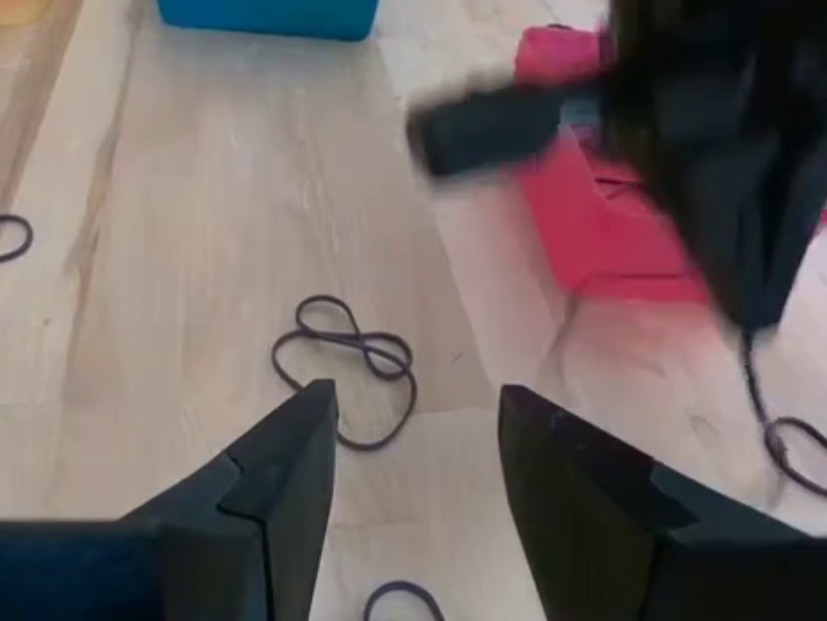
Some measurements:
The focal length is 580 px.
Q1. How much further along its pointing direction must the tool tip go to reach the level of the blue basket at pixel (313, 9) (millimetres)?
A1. Measured along the approach axis, the fingertips are short of the blue basket at pixel (313, 9) by 402mm.

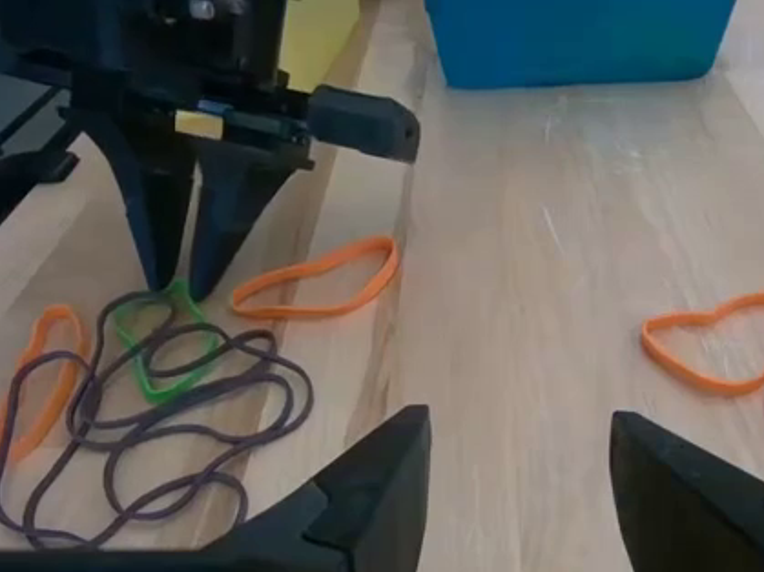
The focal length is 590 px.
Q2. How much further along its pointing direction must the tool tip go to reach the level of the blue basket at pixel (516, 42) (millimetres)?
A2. Measured along the approach axis, the fingertips are short of the blue basket at pixel (516, 42) by 292mm.

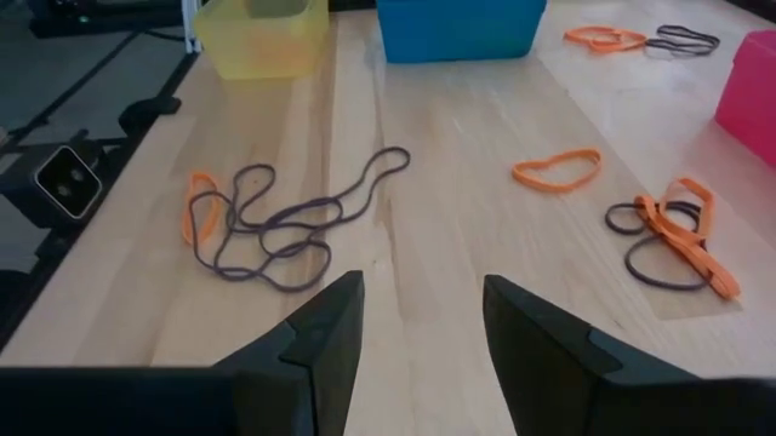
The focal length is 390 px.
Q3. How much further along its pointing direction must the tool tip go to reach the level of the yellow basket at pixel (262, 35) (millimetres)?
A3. Measured along the approach axis, the fingertips are short of the yellow basket at pixel (262, 35) by 356mm.

